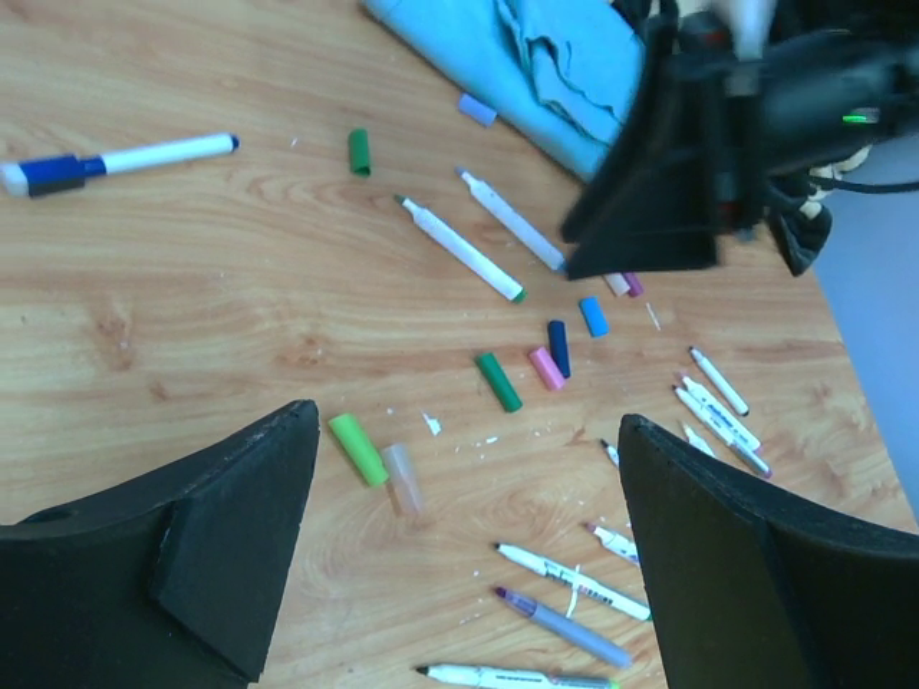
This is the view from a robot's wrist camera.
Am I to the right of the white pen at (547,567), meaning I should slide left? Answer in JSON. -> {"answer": false}
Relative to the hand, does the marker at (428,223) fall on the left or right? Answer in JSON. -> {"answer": "left"}
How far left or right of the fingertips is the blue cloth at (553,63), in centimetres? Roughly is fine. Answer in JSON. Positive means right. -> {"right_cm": 6}
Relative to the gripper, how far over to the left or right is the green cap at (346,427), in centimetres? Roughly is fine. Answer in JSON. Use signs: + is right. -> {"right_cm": -6}
